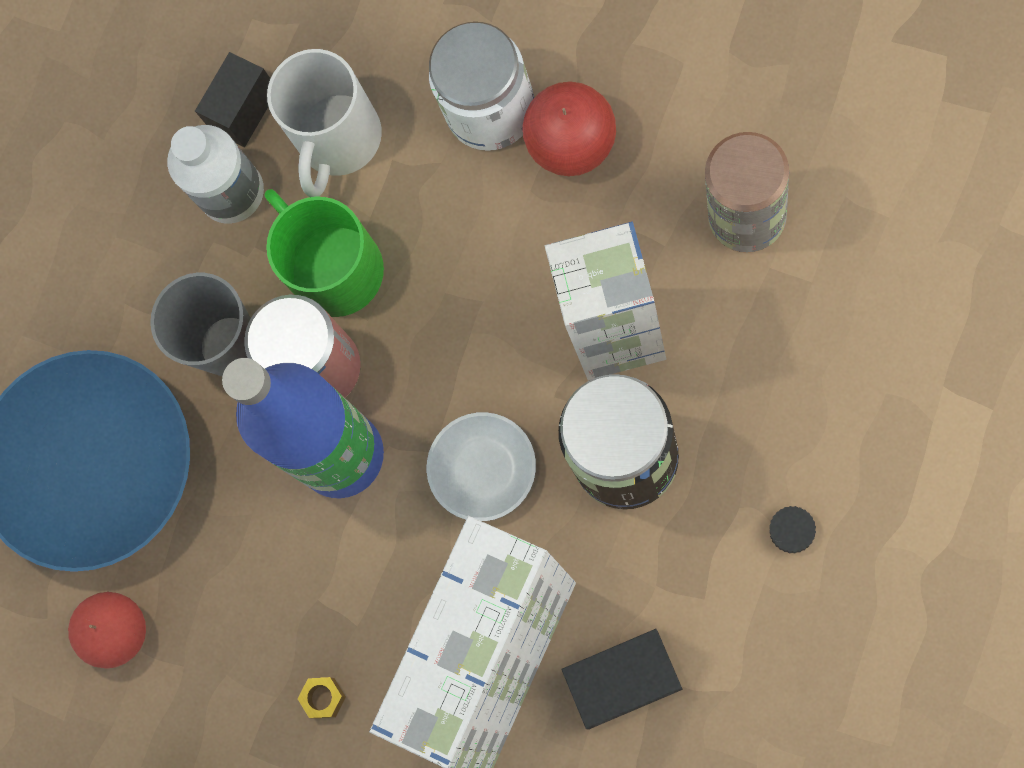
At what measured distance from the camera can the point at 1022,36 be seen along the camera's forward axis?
1.537 metres

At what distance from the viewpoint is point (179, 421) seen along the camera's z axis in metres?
1.520

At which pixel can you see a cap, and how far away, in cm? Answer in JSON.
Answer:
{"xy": [792, 529], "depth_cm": 146.2}

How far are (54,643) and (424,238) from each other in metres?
0.469

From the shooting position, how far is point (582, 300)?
1.338 meters

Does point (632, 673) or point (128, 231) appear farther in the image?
point (128, 231)

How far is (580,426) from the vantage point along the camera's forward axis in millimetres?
1370

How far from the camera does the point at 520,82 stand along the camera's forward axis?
4.897ft

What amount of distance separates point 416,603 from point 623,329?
0.989 feet

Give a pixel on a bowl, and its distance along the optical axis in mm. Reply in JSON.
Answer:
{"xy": [88, 460], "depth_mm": 1561}

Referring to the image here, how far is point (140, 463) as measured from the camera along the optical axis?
5.099 ft

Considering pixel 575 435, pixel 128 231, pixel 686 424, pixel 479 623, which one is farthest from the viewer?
pixel 128 231

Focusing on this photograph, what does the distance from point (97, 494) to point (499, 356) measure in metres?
0.367

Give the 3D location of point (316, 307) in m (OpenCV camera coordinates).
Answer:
(-0.158, -0.062, 1.452)

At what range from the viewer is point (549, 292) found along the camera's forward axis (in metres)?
1.543

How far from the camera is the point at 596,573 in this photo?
1.487 meters

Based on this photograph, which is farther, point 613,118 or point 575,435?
point 613,118

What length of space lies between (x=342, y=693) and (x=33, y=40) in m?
0.668

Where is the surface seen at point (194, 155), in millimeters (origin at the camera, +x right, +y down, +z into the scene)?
(-261, -188, 1478)
